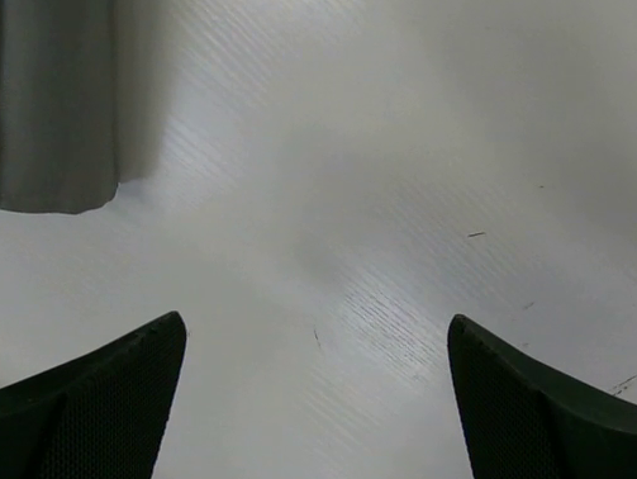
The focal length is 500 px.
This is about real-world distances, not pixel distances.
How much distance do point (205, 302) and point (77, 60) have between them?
12.8 cm

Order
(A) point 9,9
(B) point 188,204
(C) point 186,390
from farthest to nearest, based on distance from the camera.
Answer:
(C) point 186,390 > (B) point 188,204 > (A) point 9,9

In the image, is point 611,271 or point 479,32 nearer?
point 479,32

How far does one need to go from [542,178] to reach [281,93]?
11.8 centimetres

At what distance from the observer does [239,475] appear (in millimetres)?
318

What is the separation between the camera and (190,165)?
0.764 feet

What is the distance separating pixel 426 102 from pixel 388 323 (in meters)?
0.11

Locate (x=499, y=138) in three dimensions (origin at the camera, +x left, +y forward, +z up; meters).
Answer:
(-0.076, 0.208, 0.042)

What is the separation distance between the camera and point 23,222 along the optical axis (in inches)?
10.23

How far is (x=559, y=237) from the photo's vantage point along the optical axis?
0.22m

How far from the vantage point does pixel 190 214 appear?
0.799ft

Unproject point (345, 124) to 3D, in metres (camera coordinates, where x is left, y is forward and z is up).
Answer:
(-0.011, 0.215, 0.049)

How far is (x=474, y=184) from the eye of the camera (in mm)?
217

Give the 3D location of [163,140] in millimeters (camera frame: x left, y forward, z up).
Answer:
(70, 230, 45)

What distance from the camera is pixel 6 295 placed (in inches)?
11.10

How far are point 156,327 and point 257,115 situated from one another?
0.393 ft

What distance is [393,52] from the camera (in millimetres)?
200

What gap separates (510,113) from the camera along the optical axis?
203 mm

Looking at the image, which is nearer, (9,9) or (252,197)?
(9,9)

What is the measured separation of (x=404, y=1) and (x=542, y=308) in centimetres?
15.3

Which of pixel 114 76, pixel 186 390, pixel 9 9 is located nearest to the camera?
pixel 9 9

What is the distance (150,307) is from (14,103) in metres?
0.12

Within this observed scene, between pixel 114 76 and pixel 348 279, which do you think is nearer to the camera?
pixel 114 76
